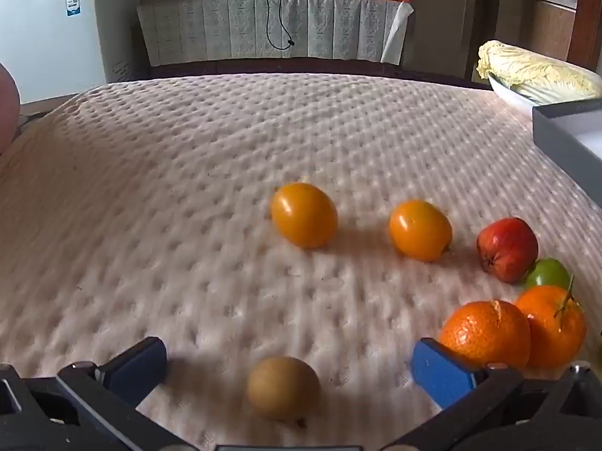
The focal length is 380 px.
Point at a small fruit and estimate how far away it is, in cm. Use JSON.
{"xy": [419, 227], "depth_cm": 19.1}
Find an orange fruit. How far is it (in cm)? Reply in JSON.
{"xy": [484, 332], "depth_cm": 12.5}
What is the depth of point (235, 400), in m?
0.140
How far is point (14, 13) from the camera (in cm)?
111.6
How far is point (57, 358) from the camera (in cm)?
14.8
